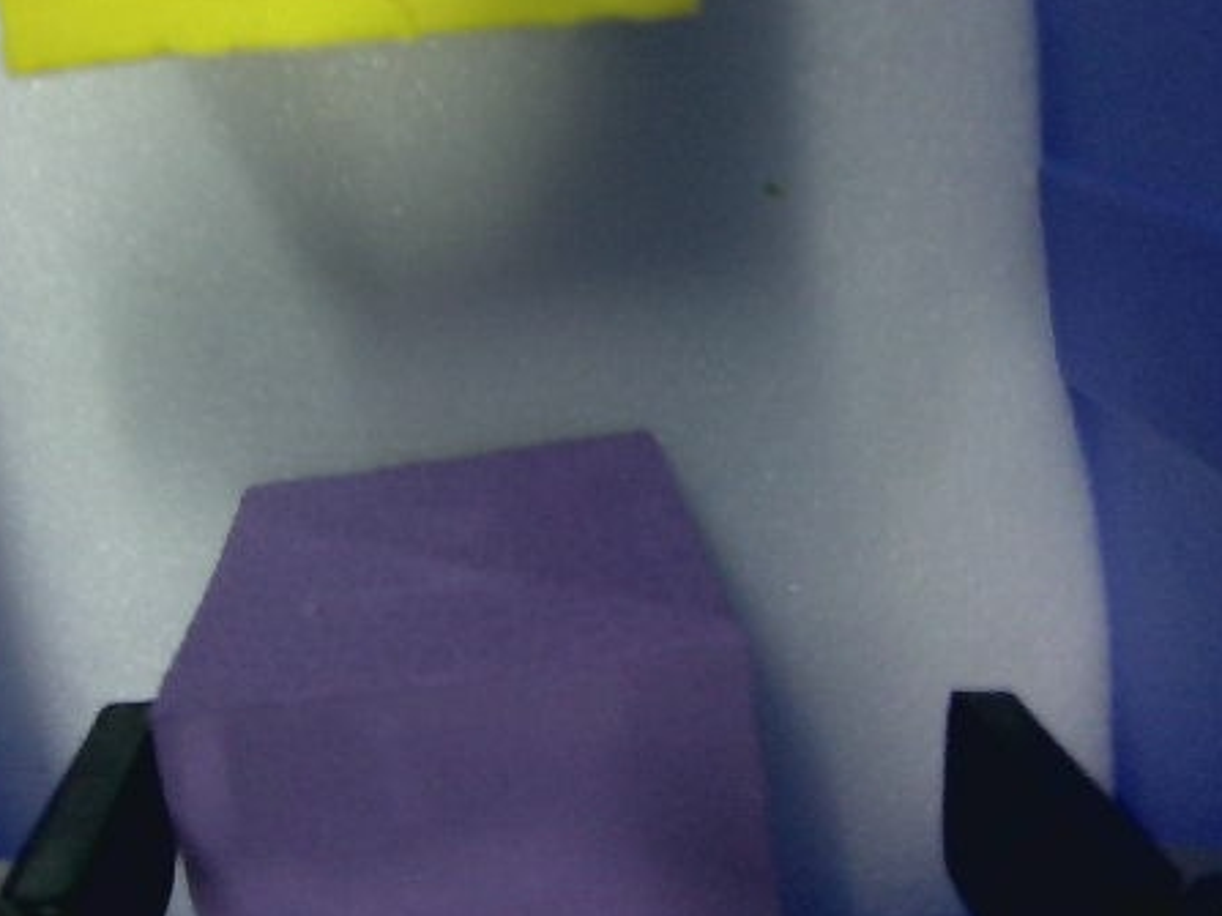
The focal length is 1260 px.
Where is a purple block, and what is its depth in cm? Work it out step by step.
Location: (471, 709)
Edge pixels: (159, 740), (752, 675)
Size in pixels = sqrt((752 - 159)^2 + (740 - 675)^2) = 597 px
Real size ≈ 5.8 cm
Depth = focal length * real size / size in pixels = 1260 * 5.8 / 597 = 12.2 cm
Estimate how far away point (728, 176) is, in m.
0.172
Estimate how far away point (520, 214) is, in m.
0.174
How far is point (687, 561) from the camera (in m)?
0.141
